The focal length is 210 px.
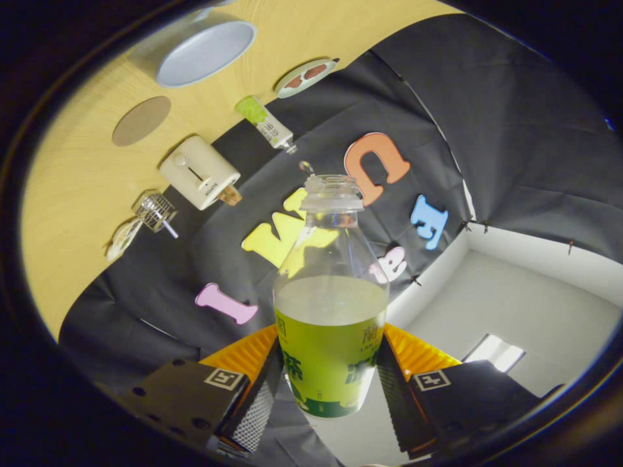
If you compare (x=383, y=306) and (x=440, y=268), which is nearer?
(x=383, y=306)

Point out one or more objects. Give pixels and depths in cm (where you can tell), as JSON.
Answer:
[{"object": "coaster", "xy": [141, 120]}, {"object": "white panel", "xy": [516, 304]}, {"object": "table", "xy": [75, 175]}, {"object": "cup", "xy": [204, 52]}, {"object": "metal stem", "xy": [171, 229]}, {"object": "bottle", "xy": [331, 304], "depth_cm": 8.2}]

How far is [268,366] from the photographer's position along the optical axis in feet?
0.270

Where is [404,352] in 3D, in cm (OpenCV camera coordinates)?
(4.6, 7.1, 8.3)

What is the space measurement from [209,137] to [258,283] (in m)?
0.724

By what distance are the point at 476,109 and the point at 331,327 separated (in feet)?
3.392

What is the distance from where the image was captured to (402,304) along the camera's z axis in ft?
4.328

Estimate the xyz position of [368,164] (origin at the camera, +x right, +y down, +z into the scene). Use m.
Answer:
(0.242, -0.346, 0.838)

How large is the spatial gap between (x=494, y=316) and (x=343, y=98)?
1756 mm

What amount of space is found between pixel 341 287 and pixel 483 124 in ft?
3.415

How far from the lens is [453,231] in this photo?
1.236 metres

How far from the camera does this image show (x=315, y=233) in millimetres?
98

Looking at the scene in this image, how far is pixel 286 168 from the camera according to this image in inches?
29.46

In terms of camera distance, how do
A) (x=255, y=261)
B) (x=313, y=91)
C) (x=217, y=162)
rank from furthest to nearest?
1. (x=255, y=261)
2. (x=313, y=91)
3. (x=217, y=162)

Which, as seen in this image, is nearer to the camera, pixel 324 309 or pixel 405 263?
pixel 324 309

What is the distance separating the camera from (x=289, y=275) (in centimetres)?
9.5

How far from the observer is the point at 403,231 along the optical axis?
43.10 inches

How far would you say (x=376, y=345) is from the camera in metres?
0.092
